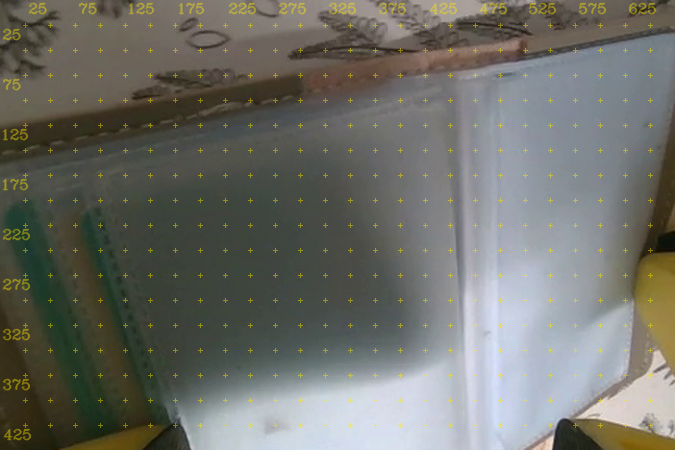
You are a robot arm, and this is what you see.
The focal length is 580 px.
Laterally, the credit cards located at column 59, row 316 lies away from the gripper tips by 5 centimetres left.
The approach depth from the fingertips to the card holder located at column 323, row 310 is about 2 centimetres.
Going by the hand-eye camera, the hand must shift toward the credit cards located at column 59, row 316 up.
